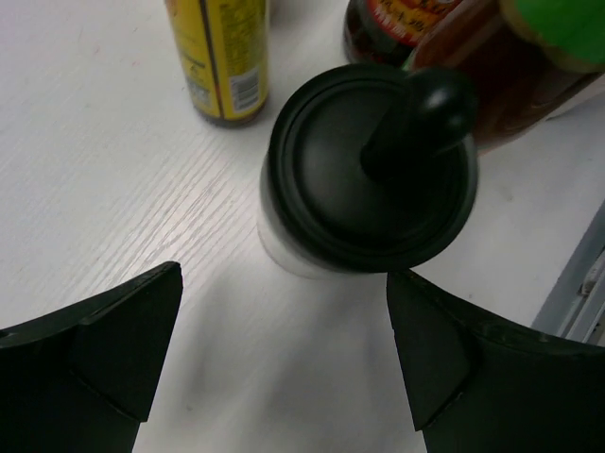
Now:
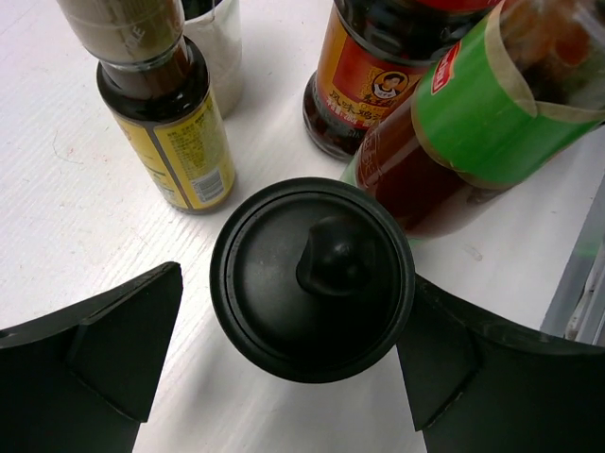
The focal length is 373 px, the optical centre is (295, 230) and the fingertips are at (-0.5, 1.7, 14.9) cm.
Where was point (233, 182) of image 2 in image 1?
[266, 95]
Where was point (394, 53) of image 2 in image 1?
out of view
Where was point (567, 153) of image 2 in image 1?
out of view
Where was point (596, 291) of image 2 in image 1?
out of view
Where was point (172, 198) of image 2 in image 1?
[205, 103]
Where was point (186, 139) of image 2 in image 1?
[237, 17]
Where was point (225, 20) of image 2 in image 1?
out of view
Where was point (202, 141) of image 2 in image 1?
[251, 25]
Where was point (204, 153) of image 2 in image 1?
[250, 43]
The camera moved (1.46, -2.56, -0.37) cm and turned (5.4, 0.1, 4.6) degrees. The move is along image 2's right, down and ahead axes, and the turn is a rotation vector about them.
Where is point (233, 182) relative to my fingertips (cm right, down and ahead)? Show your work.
In image 1: (266, 95)
Lens distortion: small
With the camera's turn undone = (266, 95) rotated by (-5.4, -0.1, -4.6) degrees = (257, 136)
Shift in y = 136 - 182 = -46 px
Pixels from centre = 136 - 230 = -94 px
Depth = (focal length * move down - pixels from centre * move ahead) / shift = (373 * (-2.56) - (-94) * (-0.37)) / (-46) = (-954.88 - 34.78) / (-46) = -989.66 / (-46) = 21.5 cm
Right of the camera = (x - centre x) * depth / focal length = (233 - 295) * 21.5 / 373 = -3.6 cm
Down from the camera = (y - centre y) * depth / focal length = (182 - 230) * 21.5 / 373 = -2.8 cm
Offset = (right, down, depth) - fingertips = (-3.6, -2.8, 21.5) - (-0.5, 1.7, 14.9) = (-3.1, -4.5, 6.6) cm
Would the fingertips close on that exact spot? no
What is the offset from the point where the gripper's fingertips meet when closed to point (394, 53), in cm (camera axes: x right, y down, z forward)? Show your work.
In image 1: out of view, so can't triangulate
Depth ~ 13.8 cm
Right of the camera = (x - centre x) * depth / focal length = (394 - 295) * 13.8 / 373 = 3.7 cm
Down from the camera = (y - centre y) * depth / focal length = (53 - 230) * 13.8 / 373 = -6.5 cm
Offset = (right, down, depth) - fingertips = (3.7, -6.5, 13.8) - (-0.5, 1.7, 14.9) = (4.2, -8.2, -1.1) cm
Would the fingertips close on that exact spot? no
